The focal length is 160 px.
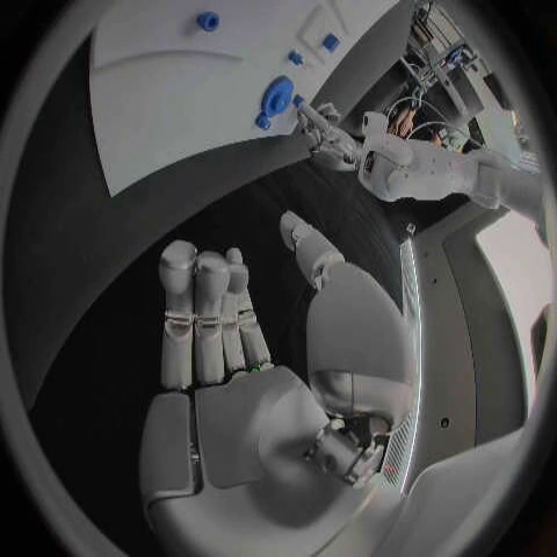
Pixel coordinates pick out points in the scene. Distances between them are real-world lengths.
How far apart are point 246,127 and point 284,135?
0.565ft

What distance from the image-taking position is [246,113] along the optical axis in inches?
7.01

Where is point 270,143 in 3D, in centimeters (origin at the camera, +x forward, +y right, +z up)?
(31.6, -0.7, 25.4)

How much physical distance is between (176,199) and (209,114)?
122 millimetres

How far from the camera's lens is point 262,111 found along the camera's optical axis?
196 millimetres

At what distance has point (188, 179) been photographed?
201 mm

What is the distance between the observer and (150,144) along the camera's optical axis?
10.4 centimetres

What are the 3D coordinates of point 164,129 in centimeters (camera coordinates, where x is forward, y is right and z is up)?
(10.6, -10.9, 11.9)

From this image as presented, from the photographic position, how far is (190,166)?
7.29 inches

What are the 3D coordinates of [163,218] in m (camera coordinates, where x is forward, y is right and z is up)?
(0.214, -0.183, 0.079)

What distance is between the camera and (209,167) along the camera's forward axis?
222 mm

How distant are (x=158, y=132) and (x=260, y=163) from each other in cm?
29.8

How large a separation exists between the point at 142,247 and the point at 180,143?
0.16 metres

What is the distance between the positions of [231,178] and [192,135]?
0.17 metres

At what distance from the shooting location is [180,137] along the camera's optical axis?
130 mm

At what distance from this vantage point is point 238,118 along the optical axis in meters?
0.18

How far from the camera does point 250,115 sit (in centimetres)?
18.7
